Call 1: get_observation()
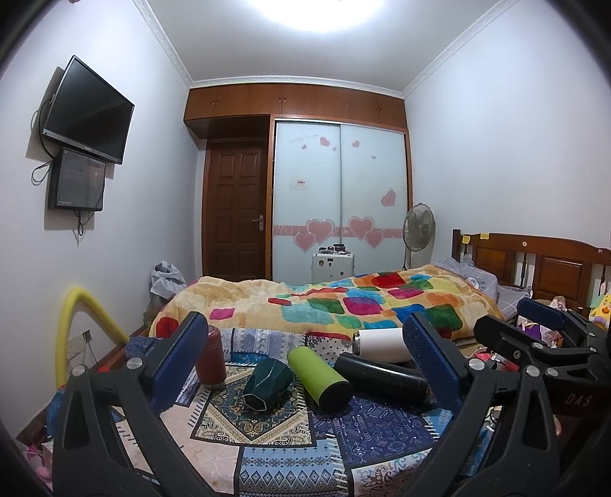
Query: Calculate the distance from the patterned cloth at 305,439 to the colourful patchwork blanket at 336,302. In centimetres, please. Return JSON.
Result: {"estimate_cm": 71.7}
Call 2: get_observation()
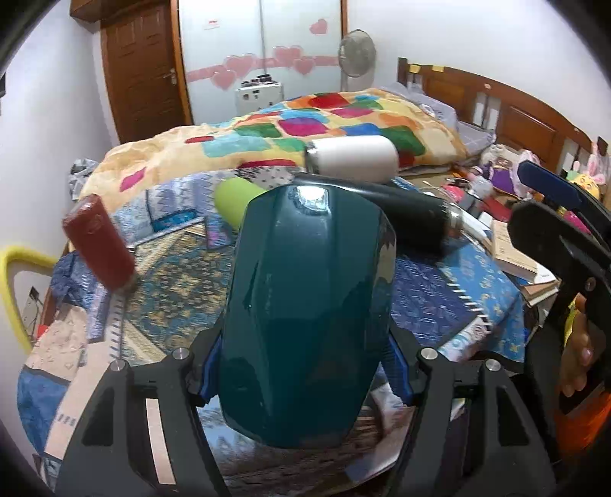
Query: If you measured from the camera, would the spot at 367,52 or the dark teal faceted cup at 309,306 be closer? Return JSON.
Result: {"estimate": "dark teal faceted cup at 309,306"}
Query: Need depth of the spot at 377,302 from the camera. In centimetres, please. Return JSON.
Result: {"estimate_cm": 7.2}
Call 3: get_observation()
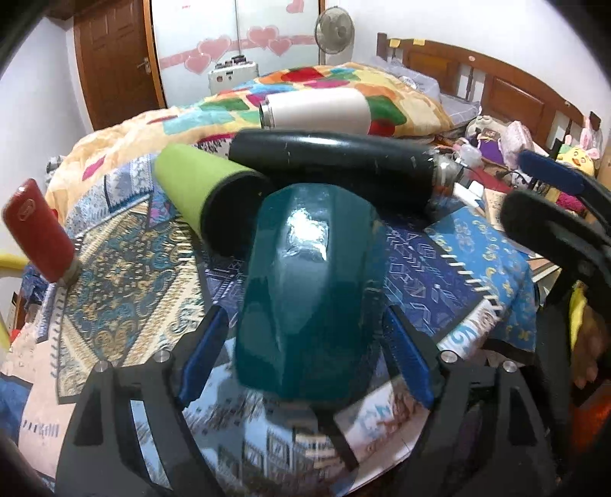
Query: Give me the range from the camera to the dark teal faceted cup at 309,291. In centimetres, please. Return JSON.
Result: {"estimate_cm": 8.0}
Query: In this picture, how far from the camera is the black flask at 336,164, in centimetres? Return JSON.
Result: {"estimate_cm": 18.0}
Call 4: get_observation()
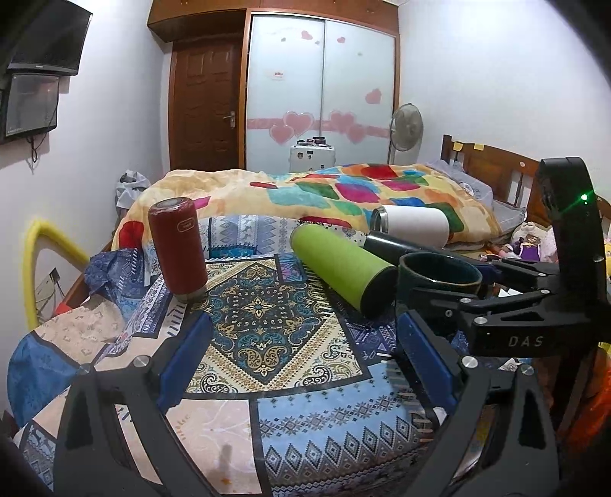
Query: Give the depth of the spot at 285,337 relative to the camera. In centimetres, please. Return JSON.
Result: {"estimate_cm": 22.8}
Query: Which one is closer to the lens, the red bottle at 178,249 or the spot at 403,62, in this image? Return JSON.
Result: {"estimate": "red bottle at 178,249"}
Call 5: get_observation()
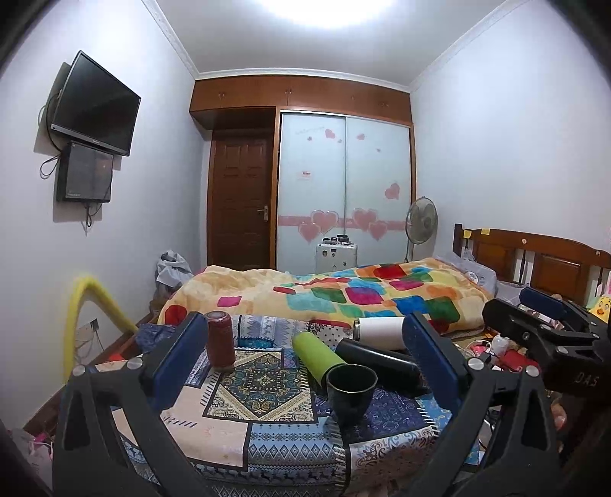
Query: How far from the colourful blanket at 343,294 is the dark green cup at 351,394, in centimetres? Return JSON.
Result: {"estimate_cm": 73.7}
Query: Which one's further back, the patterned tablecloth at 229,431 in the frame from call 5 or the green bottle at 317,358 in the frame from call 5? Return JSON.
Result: {"estimate": "green bottle"}
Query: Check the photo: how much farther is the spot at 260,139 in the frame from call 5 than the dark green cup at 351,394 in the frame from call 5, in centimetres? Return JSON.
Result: {"estimate_cm": 252.9}
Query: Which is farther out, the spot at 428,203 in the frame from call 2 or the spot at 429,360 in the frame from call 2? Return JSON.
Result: {"estimate": "spot at 428,203 in the frame from call 2"}
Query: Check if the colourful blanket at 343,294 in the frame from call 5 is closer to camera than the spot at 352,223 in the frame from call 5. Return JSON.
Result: {"estimate": true}
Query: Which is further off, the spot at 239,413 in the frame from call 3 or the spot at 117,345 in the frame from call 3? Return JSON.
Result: {"estimate": "spot at 117,345 in the frame from call 3"}
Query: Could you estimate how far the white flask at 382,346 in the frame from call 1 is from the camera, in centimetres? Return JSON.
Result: {"estimate_cm": 44.4}
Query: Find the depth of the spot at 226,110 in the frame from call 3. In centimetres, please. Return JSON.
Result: {"estimate_cm": 54.1}
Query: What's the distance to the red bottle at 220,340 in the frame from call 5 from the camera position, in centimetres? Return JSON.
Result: {"estimate_cm": 40.0}
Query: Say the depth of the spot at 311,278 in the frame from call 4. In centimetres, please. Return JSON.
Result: {"estimate_cm": 32.8}
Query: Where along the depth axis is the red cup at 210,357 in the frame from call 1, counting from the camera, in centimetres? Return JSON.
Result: {"estimate_cm": 35.6}
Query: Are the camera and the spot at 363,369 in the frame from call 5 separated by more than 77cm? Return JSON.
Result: {"estimate": false}
